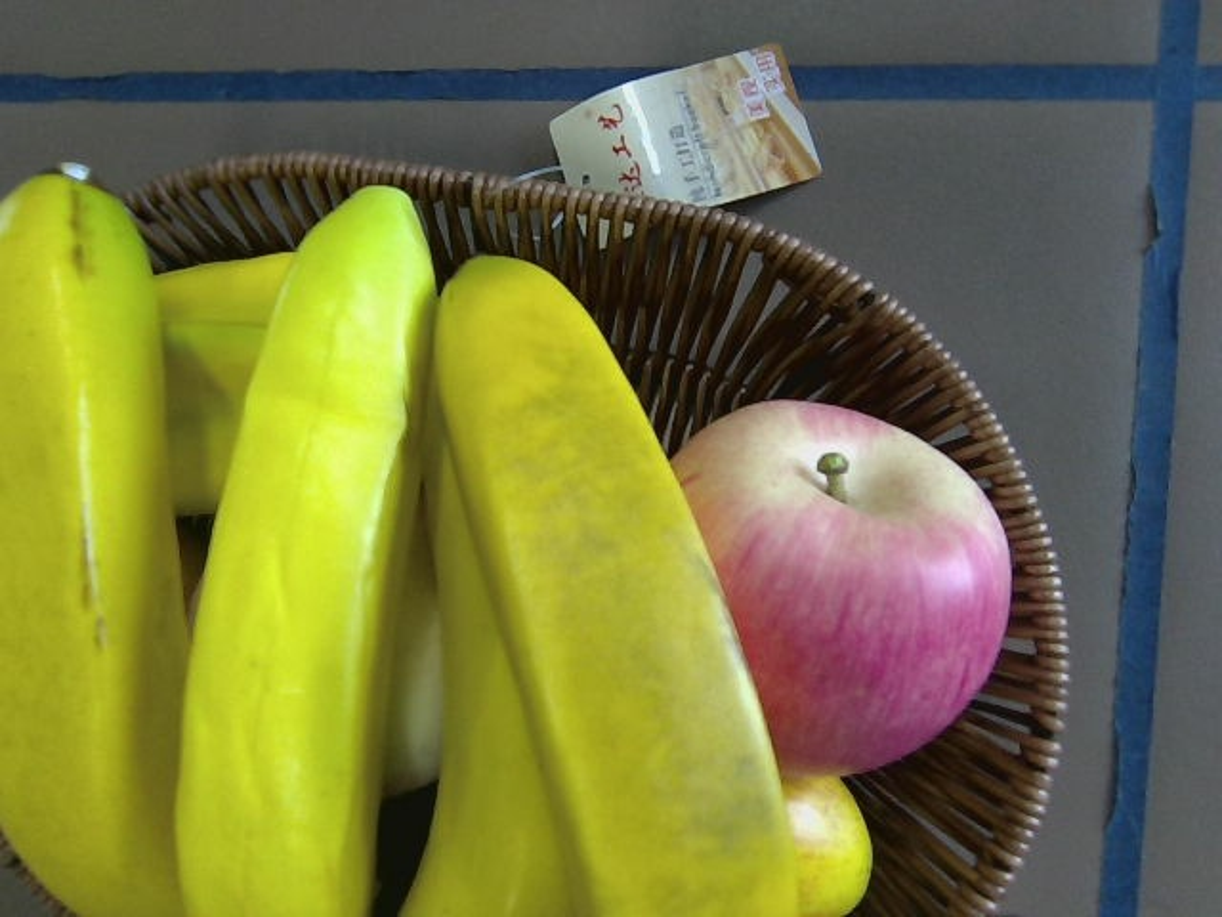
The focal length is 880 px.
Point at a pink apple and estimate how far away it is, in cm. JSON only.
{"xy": [867, 593], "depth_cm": 16.8}
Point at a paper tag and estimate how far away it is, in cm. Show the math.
Location: (715, 132)
Edges: (563, 173), (799, 108)
Span in pixels = √((799 − 563)² + (173 − 108)²) = 245 px
Actual span ≈ 7.1 cm
Distance = focal length × actual span / span in pixels = 880 × 7.1 / 245 = 25.5 cm
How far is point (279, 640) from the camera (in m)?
0.162
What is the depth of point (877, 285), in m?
0.255
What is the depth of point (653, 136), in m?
0.255
